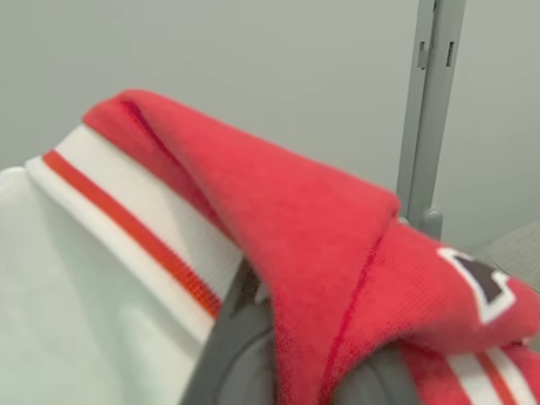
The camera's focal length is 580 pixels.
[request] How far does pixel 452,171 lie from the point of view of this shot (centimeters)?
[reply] 86.5
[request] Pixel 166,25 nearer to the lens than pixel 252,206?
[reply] no
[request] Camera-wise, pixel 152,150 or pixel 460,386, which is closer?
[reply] pixel 460,386
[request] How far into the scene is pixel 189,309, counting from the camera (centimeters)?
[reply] 10.0
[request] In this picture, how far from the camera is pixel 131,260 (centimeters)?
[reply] 10.6
